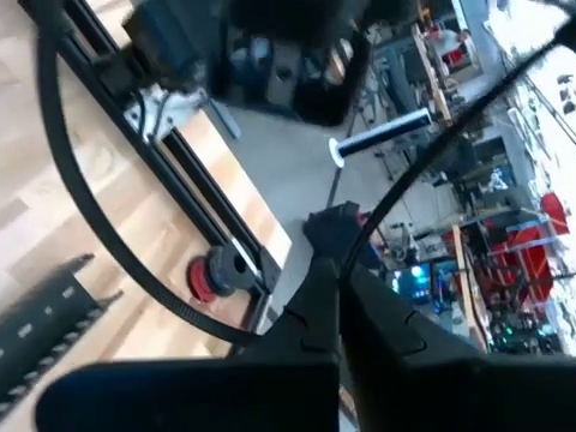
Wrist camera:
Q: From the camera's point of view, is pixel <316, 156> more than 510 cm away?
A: No.
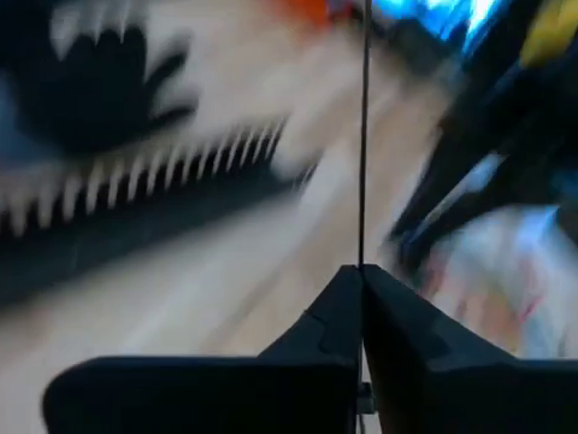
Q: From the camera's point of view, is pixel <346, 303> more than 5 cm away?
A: Yes.
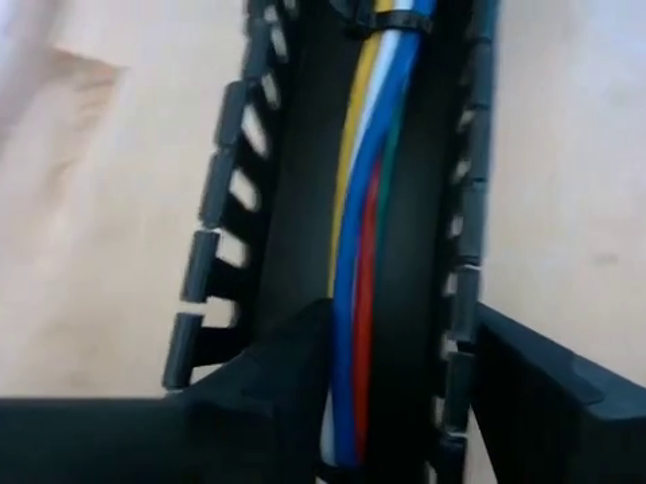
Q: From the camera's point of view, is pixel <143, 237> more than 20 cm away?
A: No.
